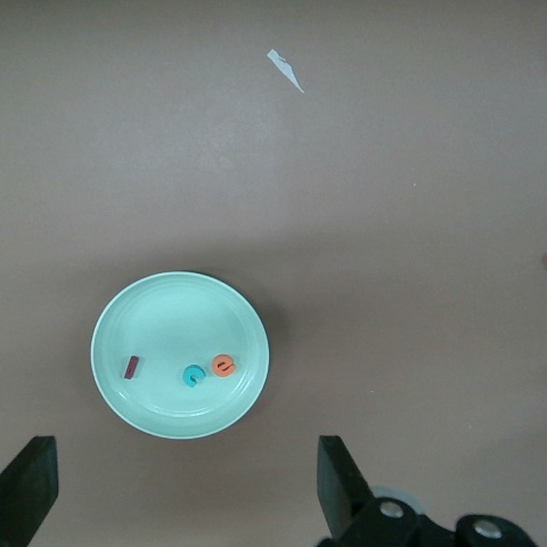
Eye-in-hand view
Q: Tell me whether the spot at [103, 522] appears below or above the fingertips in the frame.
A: Below
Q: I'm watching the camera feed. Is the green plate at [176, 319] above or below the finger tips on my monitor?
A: Above
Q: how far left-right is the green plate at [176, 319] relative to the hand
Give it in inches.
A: Left: 1.4 in
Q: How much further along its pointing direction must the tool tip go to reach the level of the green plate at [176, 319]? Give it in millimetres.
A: 336 mm
